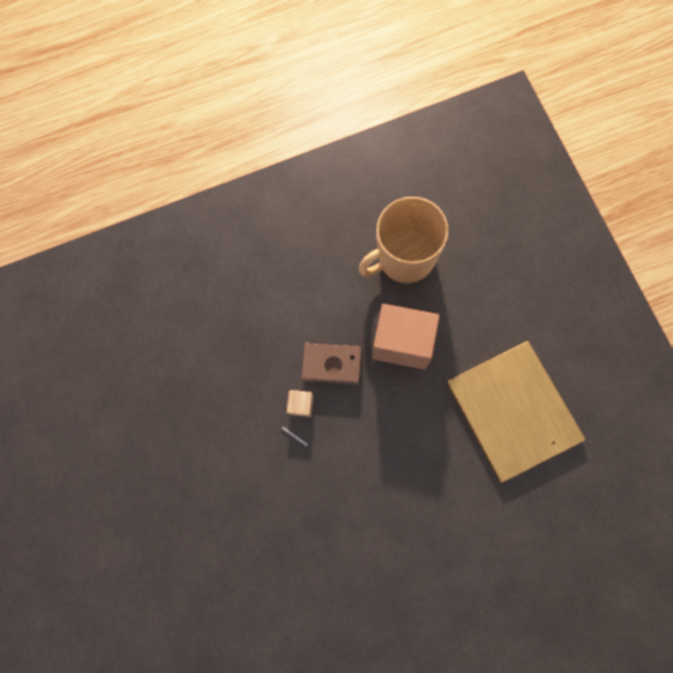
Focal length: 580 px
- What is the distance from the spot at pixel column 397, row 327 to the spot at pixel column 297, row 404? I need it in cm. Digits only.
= 15
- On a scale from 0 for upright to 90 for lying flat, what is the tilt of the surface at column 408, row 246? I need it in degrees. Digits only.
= 90
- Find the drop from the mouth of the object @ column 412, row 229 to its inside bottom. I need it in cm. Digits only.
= 8
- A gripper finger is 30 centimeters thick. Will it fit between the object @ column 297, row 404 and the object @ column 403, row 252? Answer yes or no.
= No.
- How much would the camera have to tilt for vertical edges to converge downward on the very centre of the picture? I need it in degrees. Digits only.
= 13
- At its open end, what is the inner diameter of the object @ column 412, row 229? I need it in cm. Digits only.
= 8
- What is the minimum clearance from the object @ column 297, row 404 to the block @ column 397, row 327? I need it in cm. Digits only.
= 9
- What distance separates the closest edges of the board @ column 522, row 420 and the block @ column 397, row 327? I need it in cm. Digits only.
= 3
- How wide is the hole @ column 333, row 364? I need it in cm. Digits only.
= 2
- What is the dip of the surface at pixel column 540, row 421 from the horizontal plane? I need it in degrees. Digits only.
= 0
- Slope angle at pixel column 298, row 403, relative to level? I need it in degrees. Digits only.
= 0
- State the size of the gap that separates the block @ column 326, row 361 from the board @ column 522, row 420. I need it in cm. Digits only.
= 11
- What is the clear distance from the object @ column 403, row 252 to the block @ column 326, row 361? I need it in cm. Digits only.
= 9
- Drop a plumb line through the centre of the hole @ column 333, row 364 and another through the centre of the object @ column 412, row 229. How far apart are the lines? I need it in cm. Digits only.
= 17
